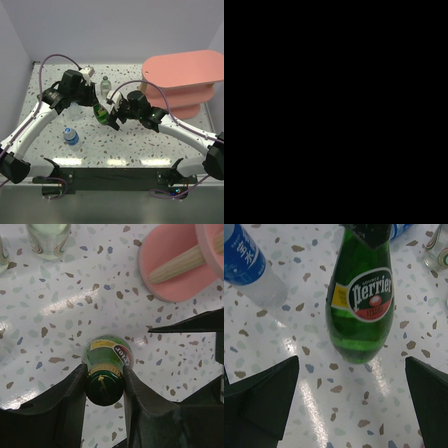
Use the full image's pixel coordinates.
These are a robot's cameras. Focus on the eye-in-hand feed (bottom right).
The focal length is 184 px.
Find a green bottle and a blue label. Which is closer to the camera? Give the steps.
Green bottle: at (361, 303), depth ≈ 13.4 cm
Blue label: at (240, 256), depth ≈ 20.5 cm
Depths: 13.4 < 20.5
Answer: green bottle
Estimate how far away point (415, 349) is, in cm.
33.4
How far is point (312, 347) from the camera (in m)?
0.329
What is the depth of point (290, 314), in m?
0.339
